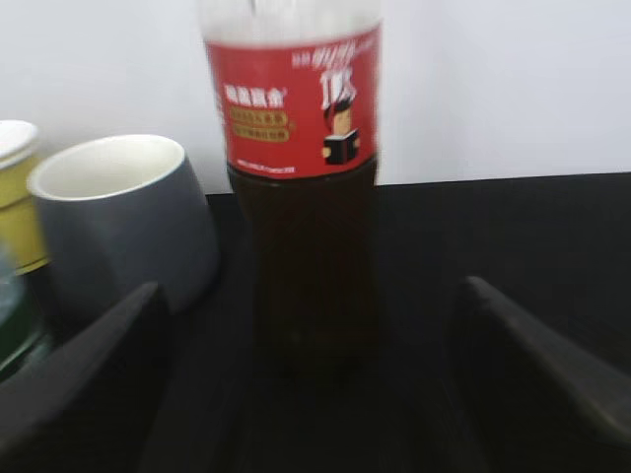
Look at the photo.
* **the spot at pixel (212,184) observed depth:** 45 centimetres.
